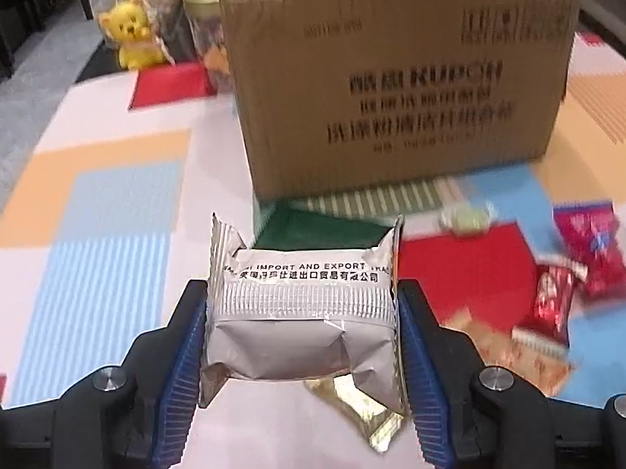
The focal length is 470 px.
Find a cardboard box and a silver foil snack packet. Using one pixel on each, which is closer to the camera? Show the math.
Cardboard box: pixel (389, 55), depth: about 26.2 cm
Silver foil snack packet: pixel (305, 312), depth: about 9.9 cm
Depths: 9.9 < 26.2
Closer: silver foil snack packet
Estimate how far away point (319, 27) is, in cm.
24.4
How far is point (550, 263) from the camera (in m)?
0.255
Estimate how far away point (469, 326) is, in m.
0.237
